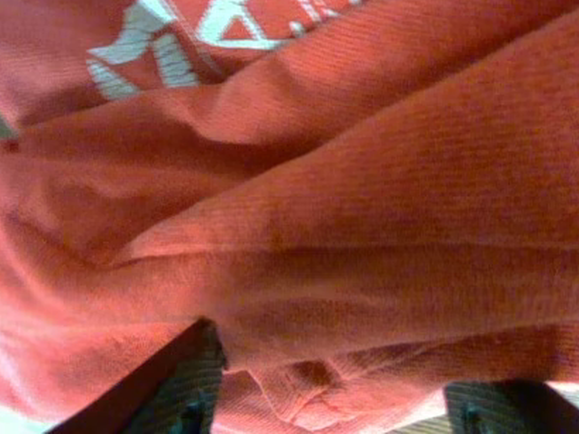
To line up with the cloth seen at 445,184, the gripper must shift right.
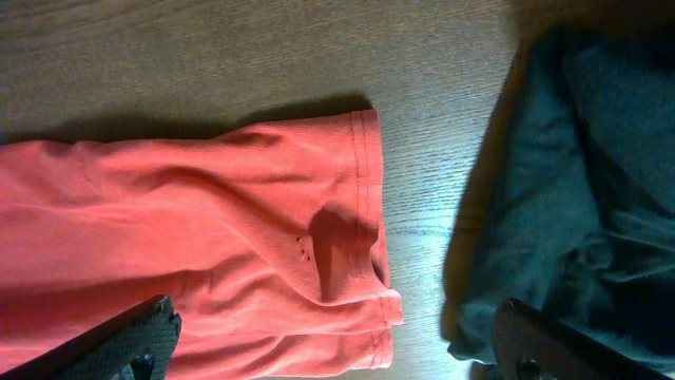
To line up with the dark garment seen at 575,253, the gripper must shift right.
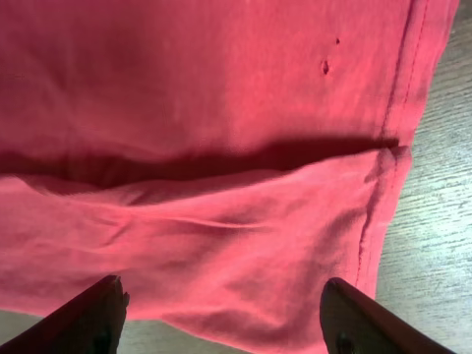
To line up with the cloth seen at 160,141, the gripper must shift left.
